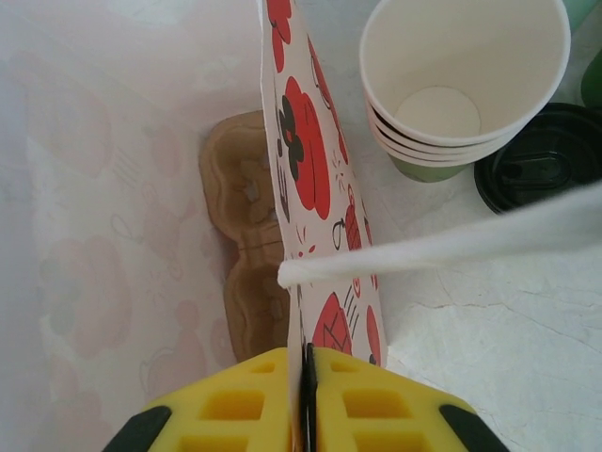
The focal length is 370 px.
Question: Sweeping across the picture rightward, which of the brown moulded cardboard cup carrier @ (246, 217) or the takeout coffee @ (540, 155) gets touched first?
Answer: the brown moulded cardboard cup carrier

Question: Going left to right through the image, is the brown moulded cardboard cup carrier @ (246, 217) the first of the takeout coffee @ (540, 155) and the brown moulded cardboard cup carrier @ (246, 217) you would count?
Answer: yes

